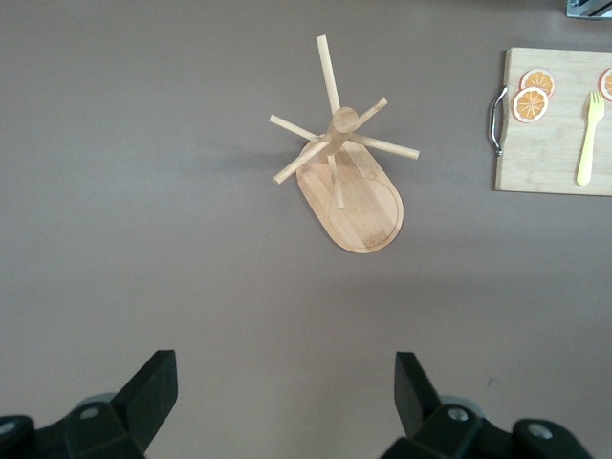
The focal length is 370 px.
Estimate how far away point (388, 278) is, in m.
0.657
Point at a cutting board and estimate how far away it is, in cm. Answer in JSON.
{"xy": [538, 162], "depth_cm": 63.3}
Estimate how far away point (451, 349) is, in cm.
67.2
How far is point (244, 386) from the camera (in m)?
0.665
